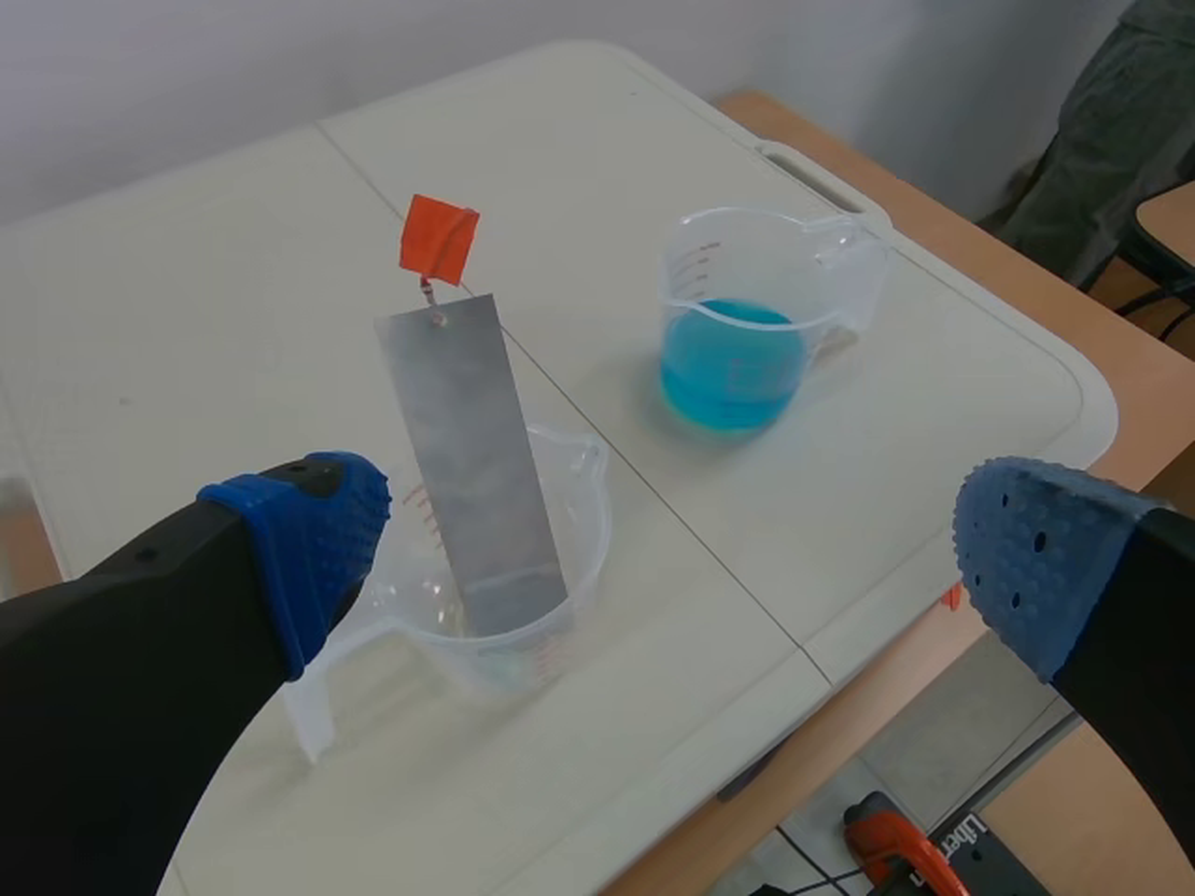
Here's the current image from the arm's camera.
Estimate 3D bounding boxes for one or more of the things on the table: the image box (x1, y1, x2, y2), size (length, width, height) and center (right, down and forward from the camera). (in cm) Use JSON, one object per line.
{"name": "clear plastic measuring cup", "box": [661, 207, 887, 431], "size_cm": [12.3, 8.9, 8.4], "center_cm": [9.4, -6.3, 38.2]}

